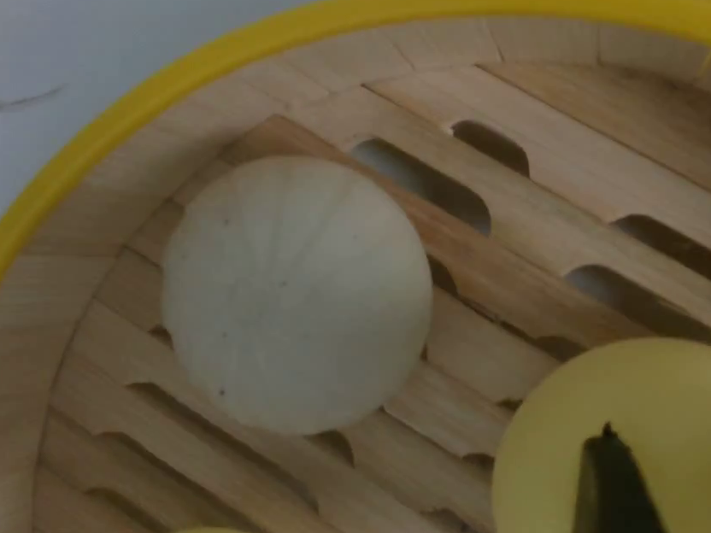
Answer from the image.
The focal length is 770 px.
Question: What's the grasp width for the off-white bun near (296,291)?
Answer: about 5.2 centimetres

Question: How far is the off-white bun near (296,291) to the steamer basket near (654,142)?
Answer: about 7.6 centimetres

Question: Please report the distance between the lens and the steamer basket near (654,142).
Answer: about 15.2 centimetres

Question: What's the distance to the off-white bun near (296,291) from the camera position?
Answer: about 13.8 centimetres

